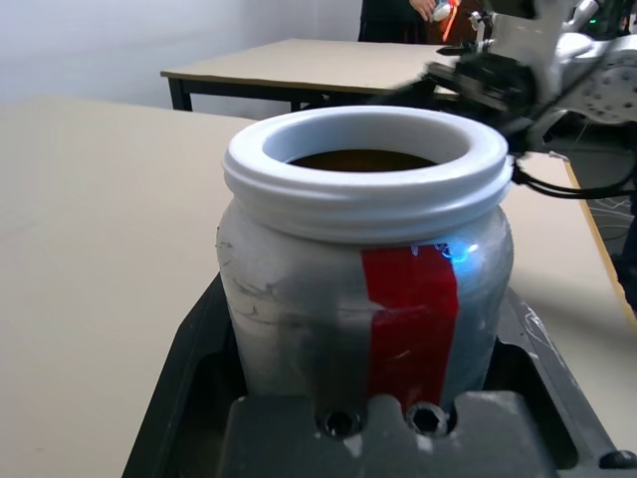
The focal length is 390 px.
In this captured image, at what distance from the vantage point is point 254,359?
7.8 centimetres

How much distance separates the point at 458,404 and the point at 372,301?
0.067 feet

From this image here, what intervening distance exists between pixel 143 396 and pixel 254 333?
0.657ft

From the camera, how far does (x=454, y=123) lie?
3.33 inches

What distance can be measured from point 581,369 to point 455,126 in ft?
0.871

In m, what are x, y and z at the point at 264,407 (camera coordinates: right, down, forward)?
(-0.009, 0.027, 0.063)

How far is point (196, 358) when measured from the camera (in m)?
0.079

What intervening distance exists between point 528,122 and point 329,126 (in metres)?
0.276

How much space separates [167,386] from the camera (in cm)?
7.4

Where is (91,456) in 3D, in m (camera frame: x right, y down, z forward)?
(-0.119, 0.112, 0.202)

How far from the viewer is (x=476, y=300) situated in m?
0.068

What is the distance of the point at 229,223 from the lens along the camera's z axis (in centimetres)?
7.7

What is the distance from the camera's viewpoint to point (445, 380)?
0.238ft

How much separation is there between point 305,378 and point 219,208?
1.232 ft

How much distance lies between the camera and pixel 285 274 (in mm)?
67

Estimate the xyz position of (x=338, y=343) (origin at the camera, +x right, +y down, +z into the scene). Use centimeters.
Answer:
(0.3, 1.8, 6.7)

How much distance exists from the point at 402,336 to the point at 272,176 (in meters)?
0.034

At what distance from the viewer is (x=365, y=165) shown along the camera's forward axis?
3.91 inches
